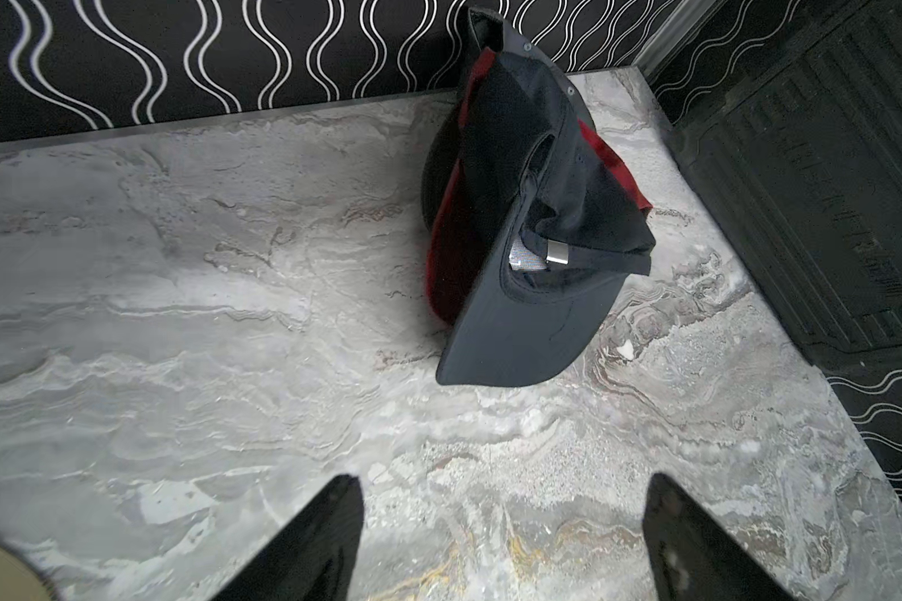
Estimate the distance from the fingertips to the dark strap. Answer: The Euclidean distance from the gripper fingertips to the dark strap is 9.0 inches.
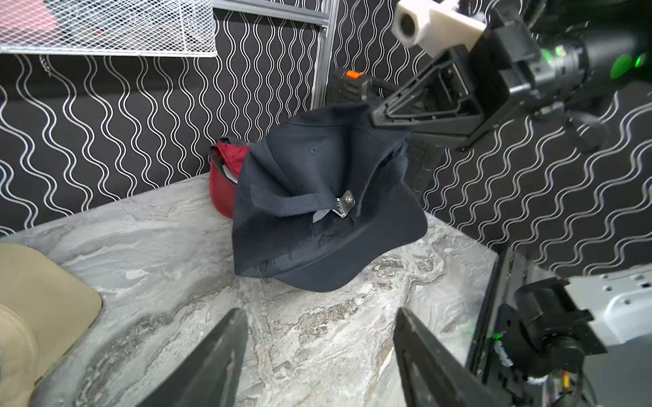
Estimate the distance from the fingertips to the dark strap at <282, 207>. Answer: The Euclidean distance from the gripper fingertips to the dark strap at <282, 207> is 5.3 inches.
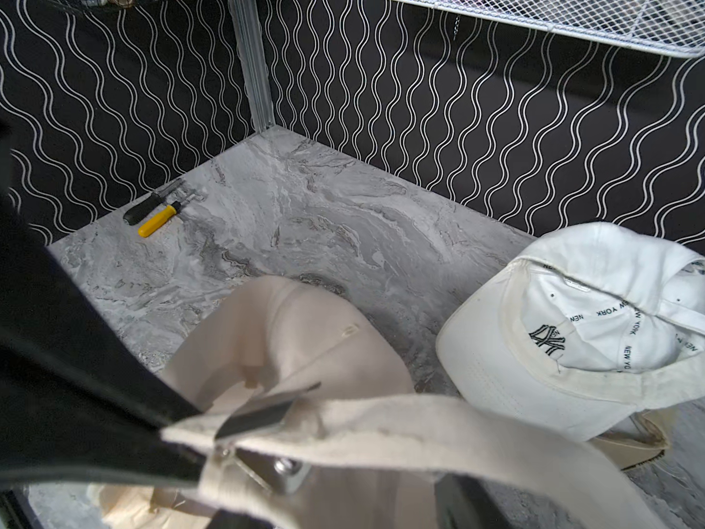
Estimate the distance from the fingertips to the white New York cap. Answer: The Euclidean distance from the gripper fingertips to the white New York cap is 14.1 inches.
